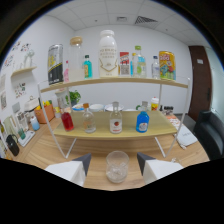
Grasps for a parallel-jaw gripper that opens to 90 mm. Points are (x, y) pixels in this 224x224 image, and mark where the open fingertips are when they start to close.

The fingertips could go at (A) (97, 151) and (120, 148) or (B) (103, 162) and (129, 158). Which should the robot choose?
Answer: B

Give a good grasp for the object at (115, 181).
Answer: [[103, 163], [131, 163]]

